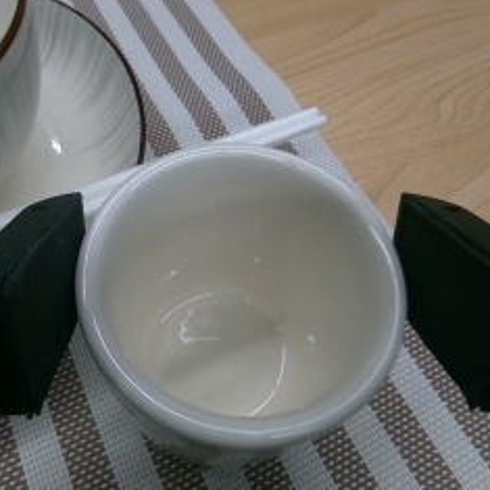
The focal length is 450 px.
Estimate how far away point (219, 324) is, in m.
0.14
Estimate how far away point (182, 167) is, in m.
0.10
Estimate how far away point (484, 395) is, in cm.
8.0
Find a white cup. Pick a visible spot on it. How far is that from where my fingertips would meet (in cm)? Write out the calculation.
Where the fingertips would meet: pixel (232, 220), depth ≈ 10.8 cm
White cup: pixel (240, 292), depth ≈ 13.5 cm
Ahead = object depth − fingertip depth = 13.5 − 10.8 = 2.7 cm
Right of the fingertips ≈ 0.4 cm
Down from the fingertips ≈ 2.0 cm
Straight-line distance = √(ahead² + right² + down²) = √(2.7² + 0.4² + 2.0²) = 3.4 cm
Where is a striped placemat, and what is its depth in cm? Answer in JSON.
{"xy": [415, 443], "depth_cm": 13.9}
